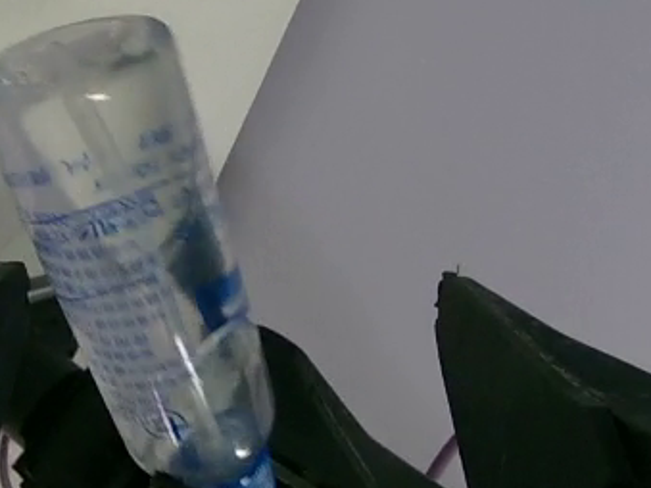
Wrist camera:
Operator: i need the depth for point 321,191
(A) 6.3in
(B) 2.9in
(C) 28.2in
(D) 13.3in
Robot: (C)
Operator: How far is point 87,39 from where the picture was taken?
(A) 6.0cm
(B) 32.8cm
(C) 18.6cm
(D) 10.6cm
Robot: (D)
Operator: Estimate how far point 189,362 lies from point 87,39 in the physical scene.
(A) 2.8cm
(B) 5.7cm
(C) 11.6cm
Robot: (B)
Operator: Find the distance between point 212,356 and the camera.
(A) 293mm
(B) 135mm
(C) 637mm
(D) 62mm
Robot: (B)
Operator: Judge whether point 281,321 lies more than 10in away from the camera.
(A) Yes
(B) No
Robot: (A)
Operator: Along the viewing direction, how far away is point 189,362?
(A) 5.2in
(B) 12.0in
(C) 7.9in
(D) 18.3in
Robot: (A)
